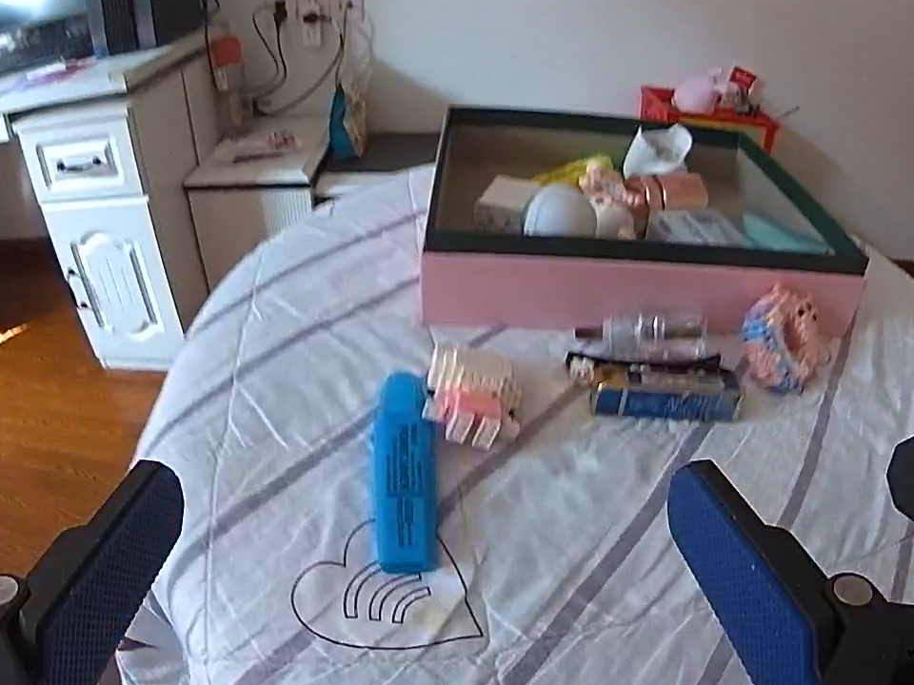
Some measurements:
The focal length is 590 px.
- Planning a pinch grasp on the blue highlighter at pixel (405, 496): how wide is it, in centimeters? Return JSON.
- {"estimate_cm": 2.5}
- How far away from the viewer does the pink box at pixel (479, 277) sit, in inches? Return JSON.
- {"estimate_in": 12.4}
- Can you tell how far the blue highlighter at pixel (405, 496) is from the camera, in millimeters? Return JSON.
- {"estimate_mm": 222}
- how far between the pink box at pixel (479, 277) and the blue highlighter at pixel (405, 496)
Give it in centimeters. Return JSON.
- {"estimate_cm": 13.4}
